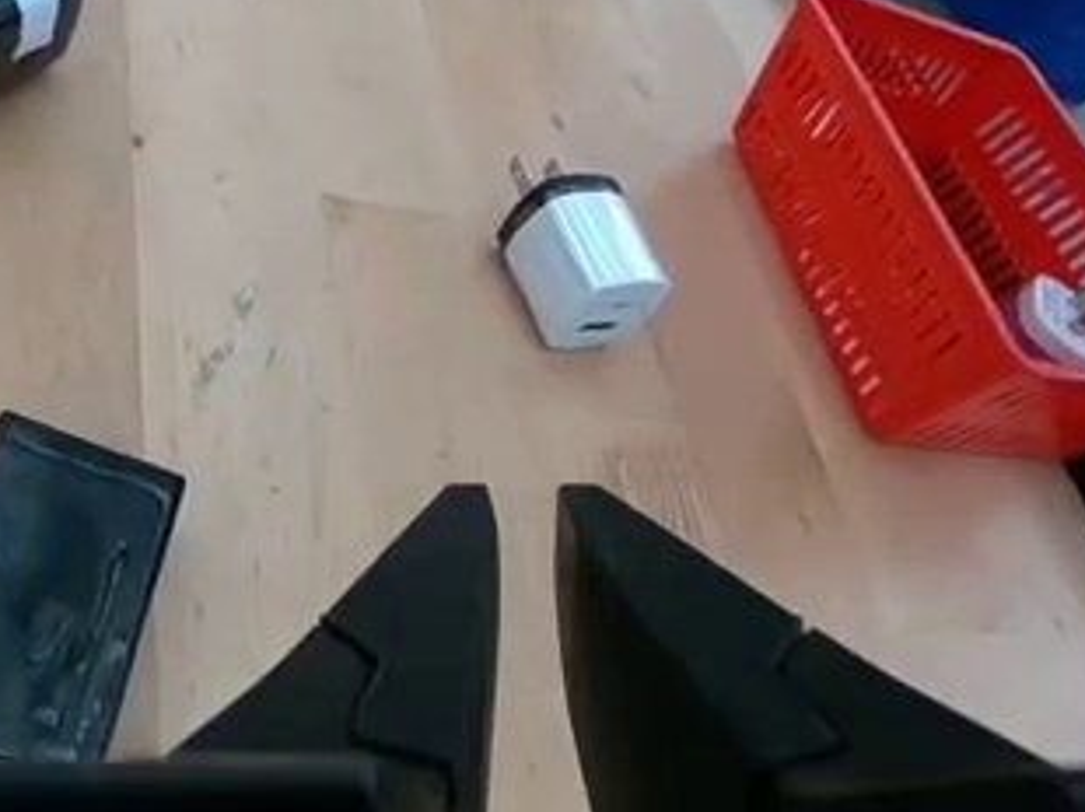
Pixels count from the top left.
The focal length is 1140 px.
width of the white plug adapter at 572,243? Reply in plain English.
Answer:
Roughly 3.4 centimeters.
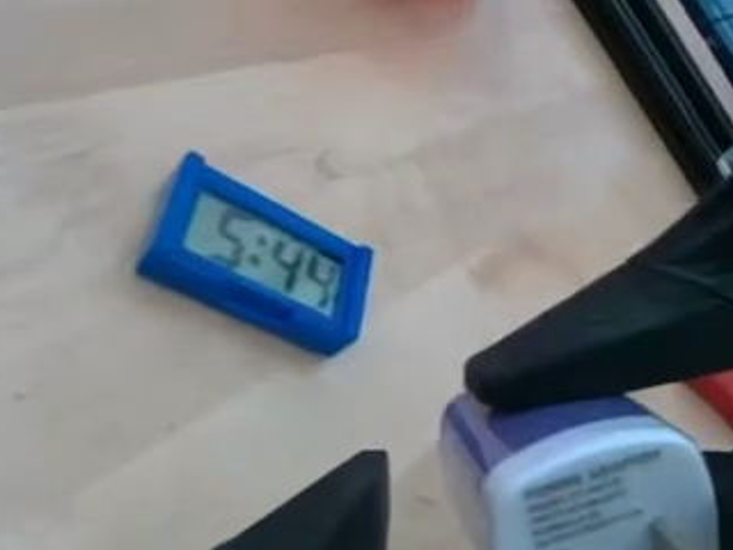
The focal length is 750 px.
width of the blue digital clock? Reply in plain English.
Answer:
Roughly 3.5 centimeters.
